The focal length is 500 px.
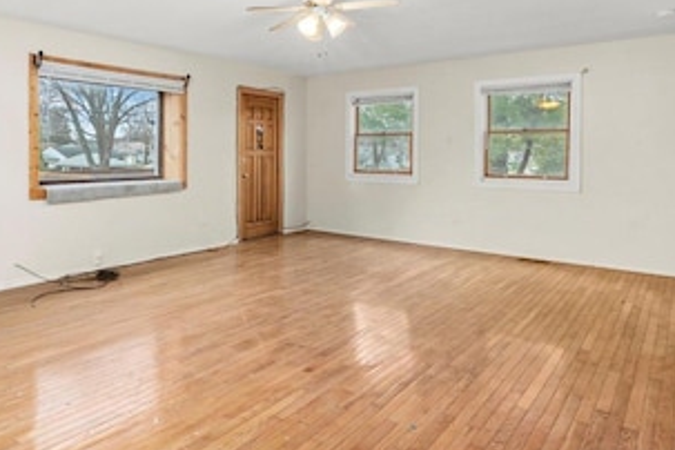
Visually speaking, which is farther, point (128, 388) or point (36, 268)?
point (36, 268)

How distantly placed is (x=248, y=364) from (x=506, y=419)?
4.25 feet

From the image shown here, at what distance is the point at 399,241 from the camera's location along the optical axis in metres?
7.09

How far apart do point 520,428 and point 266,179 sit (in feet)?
16.7

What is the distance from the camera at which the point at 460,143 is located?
21.4 ft

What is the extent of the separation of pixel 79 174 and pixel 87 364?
2.69m

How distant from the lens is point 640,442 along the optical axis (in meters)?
2.54

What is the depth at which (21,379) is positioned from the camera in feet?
8.21

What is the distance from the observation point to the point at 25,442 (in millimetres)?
2006

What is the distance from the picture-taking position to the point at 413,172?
6898 millimetres

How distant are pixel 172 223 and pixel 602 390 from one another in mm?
4247

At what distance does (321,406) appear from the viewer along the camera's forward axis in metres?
2.55

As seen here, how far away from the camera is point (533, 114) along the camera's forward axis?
20.3 feet

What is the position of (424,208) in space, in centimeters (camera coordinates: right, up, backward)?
(100, 28, -688)

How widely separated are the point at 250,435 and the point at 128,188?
3.49 metres

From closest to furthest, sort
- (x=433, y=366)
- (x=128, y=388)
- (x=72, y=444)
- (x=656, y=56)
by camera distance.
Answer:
(x=72, y=444) → (x=128, y=388) → (x=433, y=366) → (x=656, y=56)

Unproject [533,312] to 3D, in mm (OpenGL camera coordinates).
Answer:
(1388, -611, -4319)

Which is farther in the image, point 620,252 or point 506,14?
point 620,252

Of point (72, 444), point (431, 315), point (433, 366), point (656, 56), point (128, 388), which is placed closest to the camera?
point (72, 444)

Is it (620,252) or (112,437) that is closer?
(112,437)

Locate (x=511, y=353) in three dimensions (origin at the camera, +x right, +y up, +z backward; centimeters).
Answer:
(97, -73, -345)

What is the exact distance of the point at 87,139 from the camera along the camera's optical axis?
4.80 meters

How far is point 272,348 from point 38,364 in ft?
4.48
